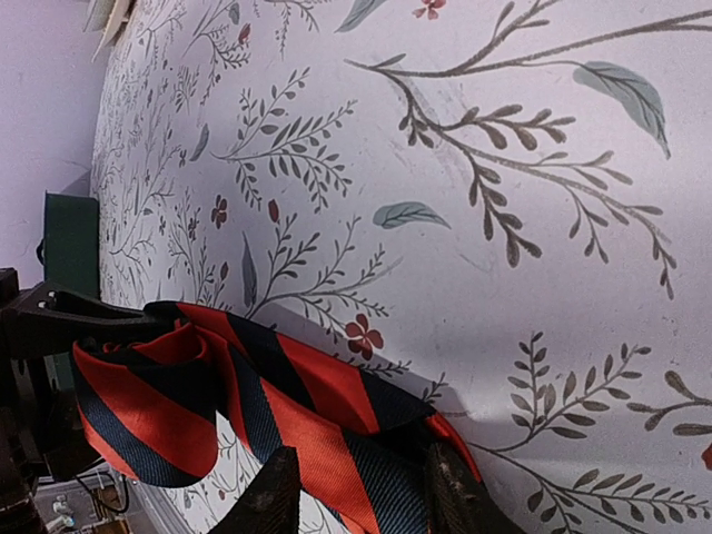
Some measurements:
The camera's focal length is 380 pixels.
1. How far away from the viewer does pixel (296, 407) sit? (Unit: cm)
11.3 cm
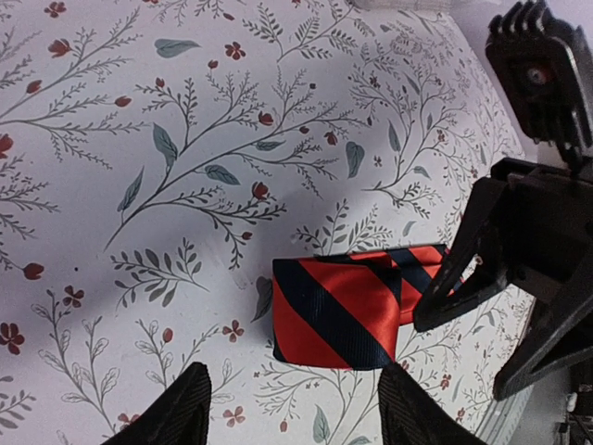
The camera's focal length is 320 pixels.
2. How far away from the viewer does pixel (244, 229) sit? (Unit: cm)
19.0 cm
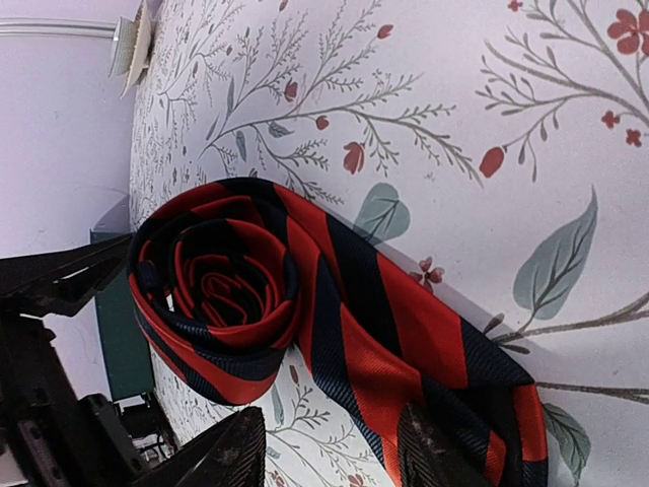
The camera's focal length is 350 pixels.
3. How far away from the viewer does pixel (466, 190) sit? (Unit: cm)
8.7 cm
